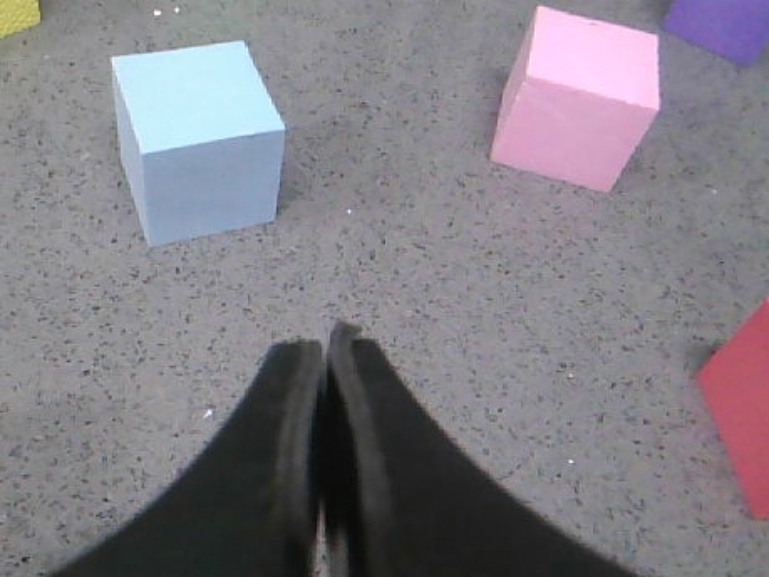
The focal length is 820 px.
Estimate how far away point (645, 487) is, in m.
0.32
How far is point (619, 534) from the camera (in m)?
0.31
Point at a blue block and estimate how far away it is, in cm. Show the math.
Location: (200, 128)
Edge pixels: (190, 47), (213, 232)
Apparent span = sqrt((213 - 190)**2 + (232 - 47)**2) = 186 px
Real span ~ 8.2 cm
Distance from the camera = focal length * real span / apparent span = 820 * 8.2 / 186 = 36.2 cm
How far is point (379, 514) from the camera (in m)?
0.07
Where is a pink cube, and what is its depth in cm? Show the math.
Location: (580, 103)
Edge pixels: (559, 179), (602, 22)
Apparent span = sqrt((602 - 559)**2 + (179 - 22)**2) = 163 px
Real span ~ 8.1 cm
Distance from the camera = focal length * real span / apparent span = 820 * 8.1 / 163 = 40.7 cm
